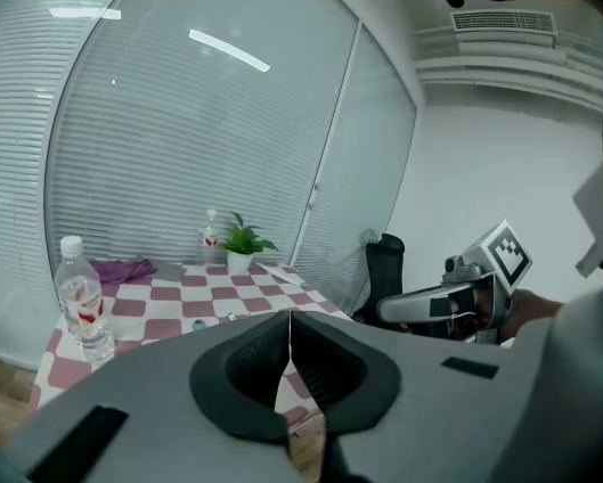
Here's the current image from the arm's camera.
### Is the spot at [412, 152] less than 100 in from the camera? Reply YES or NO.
YES

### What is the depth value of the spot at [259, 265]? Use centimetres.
About 78.1 cm from the camera.

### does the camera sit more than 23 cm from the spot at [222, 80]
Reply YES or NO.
YES

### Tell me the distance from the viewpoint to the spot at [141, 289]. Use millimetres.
Depth: 369 mm.

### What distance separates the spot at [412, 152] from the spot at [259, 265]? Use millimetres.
It's about 1820 mm.

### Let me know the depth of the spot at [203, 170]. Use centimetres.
Estimated at 53.9 cm.

